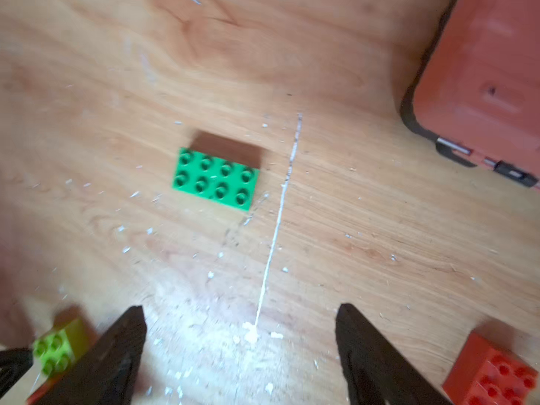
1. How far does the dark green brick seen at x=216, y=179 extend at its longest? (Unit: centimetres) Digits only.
6.3
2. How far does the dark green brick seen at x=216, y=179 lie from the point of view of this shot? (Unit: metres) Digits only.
0.191
